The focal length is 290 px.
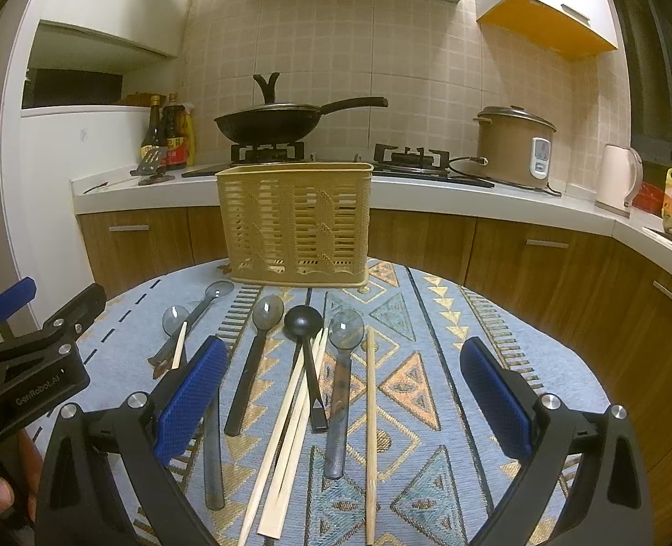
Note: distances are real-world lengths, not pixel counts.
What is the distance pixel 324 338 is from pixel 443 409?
0.130 m

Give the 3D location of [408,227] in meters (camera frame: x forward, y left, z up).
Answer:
(0.538, -0.140, 0.088)

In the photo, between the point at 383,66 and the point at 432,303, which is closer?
the point at 432,303

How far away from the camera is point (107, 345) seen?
23.8cm

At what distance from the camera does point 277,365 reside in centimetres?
24.1

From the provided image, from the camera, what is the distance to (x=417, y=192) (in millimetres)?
490

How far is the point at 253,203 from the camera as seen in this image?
31.9cm

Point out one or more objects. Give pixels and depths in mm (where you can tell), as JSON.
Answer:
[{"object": "rice cooker", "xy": [516, 147], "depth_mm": 655}, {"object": "kettle", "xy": [620, 184]}, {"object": "wok", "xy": [272, 124], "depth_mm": 647}, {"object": "patterned blue cloth", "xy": [439, 379], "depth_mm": 222}, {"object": "single chopstick", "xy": [370, 425], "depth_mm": 186}, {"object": "black spoon", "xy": [304, 328], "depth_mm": 270}]

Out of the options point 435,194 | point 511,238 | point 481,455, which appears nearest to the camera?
point 481,455

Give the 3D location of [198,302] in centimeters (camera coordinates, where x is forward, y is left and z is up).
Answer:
(32.7, 17.2, -3.8)

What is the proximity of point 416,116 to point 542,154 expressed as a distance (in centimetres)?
50.3

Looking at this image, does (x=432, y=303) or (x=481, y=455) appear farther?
(x=432, y=303)

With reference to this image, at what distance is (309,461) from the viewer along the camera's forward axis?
159 millimetres

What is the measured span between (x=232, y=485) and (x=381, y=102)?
0.740 meters

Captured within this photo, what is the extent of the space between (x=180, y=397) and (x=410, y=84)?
1156mm

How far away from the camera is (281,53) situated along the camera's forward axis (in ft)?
2.783

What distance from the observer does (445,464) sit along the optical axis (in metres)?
0.150

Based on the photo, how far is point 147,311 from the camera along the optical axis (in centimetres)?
30.4
